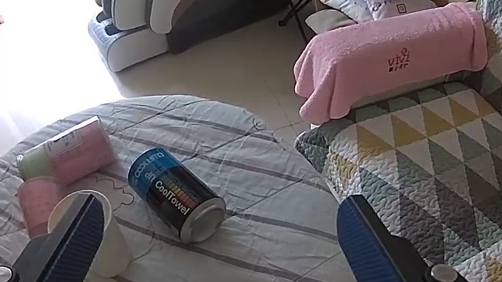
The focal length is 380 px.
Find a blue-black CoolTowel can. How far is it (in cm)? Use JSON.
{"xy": [162, 182], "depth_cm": 40.7}
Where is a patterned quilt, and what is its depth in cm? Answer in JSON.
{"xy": [486, 182], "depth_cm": 75.6}
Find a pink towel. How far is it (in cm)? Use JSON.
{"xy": [351, 64], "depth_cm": 90.1}
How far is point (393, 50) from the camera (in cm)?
91.5
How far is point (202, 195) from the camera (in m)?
0.389
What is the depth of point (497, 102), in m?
0.926
